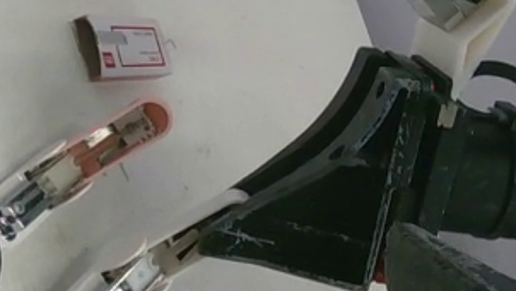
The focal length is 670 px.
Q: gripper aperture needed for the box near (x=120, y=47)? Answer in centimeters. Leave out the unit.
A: 3.9
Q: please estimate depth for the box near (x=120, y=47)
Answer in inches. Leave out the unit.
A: 16.3
